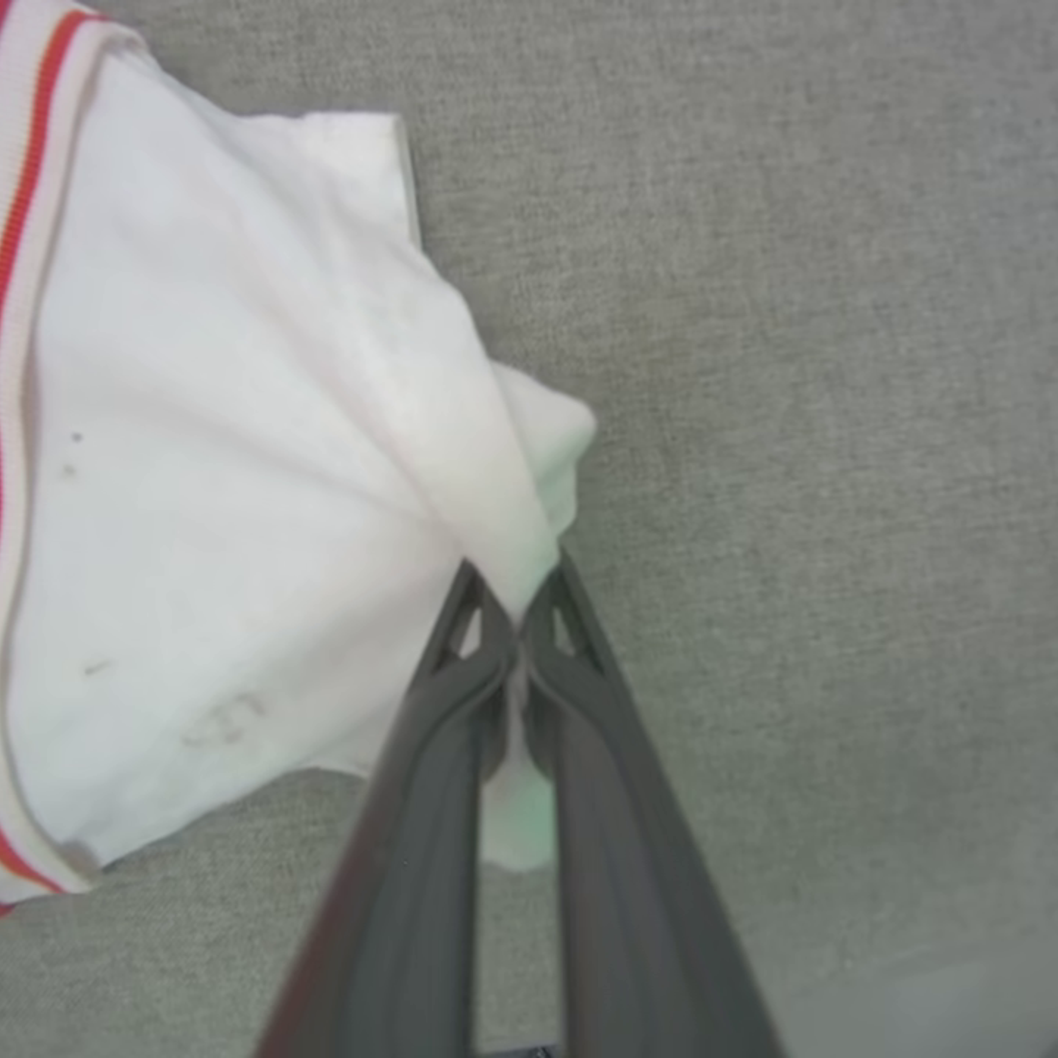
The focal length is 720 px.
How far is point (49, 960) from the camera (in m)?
0.137
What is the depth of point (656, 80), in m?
0.134
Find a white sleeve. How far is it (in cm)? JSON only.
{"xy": [229, 484], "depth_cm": 11.7}
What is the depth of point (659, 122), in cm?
13.4
